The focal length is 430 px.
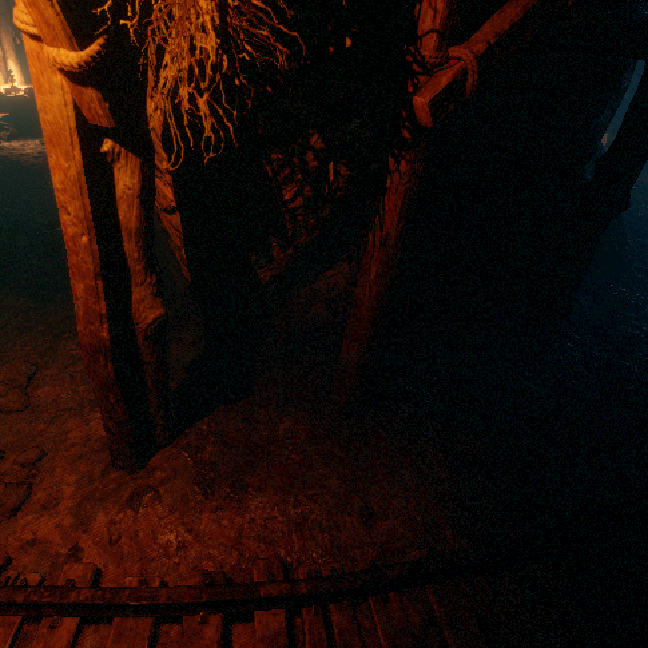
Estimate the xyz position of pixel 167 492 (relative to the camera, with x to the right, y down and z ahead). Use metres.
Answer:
(-1.19, 1.26, 3.21)

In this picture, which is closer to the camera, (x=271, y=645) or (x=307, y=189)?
(x=271, y=645)

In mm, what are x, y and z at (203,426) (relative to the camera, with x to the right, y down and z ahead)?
(-1071, 896, 3747)

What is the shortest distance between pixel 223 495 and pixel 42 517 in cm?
128

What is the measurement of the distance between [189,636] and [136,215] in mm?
2416

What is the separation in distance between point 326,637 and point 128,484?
1726 mm

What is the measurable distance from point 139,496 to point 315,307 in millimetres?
2341

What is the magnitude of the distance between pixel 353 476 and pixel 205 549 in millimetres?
1233

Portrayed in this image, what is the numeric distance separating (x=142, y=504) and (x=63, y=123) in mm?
2568

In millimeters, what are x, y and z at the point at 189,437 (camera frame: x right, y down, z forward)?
(-1153, 952, 3598)

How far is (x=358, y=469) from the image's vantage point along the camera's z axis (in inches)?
141

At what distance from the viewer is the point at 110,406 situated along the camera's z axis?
287 cm

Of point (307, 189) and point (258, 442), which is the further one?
point (258, 442)

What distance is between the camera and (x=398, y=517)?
3.32 m

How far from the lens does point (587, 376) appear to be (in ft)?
16.8

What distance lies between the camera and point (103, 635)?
2.53 meters

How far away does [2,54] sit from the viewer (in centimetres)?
1114

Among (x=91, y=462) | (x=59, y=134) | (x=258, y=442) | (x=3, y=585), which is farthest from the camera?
(x=258, y=442)

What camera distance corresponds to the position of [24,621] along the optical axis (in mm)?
2487

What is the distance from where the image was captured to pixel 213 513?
321cm

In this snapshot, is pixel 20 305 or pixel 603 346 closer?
pixel 20 305

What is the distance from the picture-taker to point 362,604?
2.88 metres

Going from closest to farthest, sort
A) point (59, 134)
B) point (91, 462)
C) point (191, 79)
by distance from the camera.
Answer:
point (59, 134) < point (191, 79) < point (91, 462)
